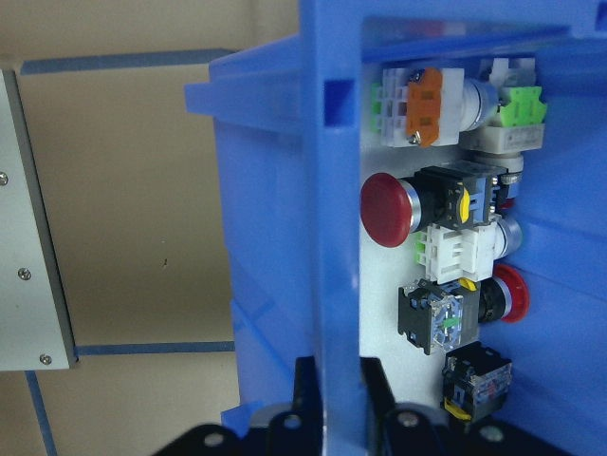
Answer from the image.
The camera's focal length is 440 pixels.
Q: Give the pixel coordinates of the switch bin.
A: (327, 238)
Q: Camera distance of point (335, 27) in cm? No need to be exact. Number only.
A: 10
